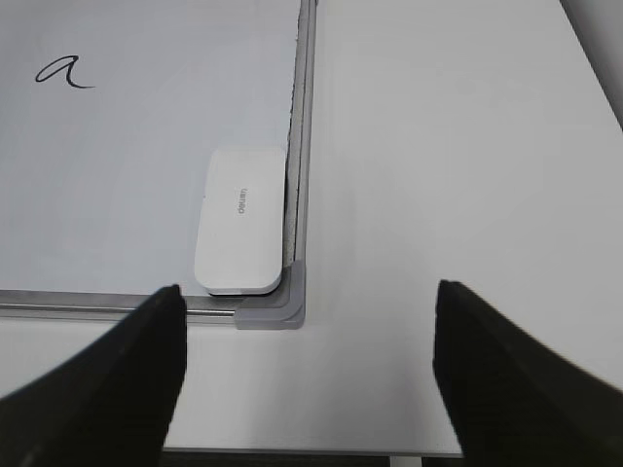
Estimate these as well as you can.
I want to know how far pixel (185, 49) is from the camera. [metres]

Looks like 0.510 m.

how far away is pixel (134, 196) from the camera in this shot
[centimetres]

Maybe 40.0 cm.

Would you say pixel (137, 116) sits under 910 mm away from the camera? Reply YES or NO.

YES

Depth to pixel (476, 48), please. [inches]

Depth: 20.2 in.

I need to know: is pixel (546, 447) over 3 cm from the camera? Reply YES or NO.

YES

